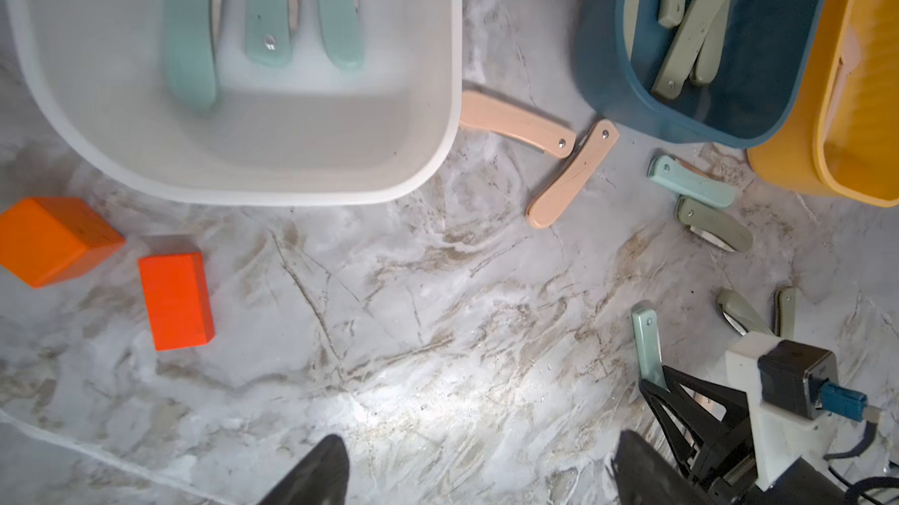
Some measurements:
[request] To set a sponge in the same half of the image as the part of the teal tub @ (596, 60), should the robot put it in the left or right half?
[reply] right
[request] Where, right or left, would the teal tub @ (596, 60) be in a left-right mirrored copy of the picture?
[reply] left
